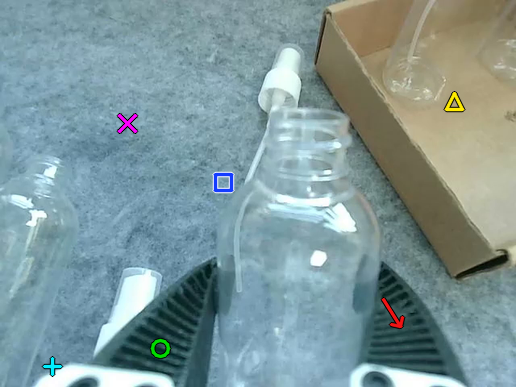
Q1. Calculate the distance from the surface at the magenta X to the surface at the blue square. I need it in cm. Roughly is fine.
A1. 7 cm

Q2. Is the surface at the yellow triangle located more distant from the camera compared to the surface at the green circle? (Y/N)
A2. Y

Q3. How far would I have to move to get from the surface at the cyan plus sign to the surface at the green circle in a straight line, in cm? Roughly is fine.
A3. 10 cm

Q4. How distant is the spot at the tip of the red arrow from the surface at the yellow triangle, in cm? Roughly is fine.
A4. 18 cm

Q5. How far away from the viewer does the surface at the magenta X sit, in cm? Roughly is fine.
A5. 21 cm

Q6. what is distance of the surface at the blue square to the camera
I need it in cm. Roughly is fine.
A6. 20 cm

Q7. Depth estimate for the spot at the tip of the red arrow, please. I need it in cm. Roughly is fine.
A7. 9 cm

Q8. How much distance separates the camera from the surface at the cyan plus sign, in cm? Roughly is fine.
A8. 15 cm

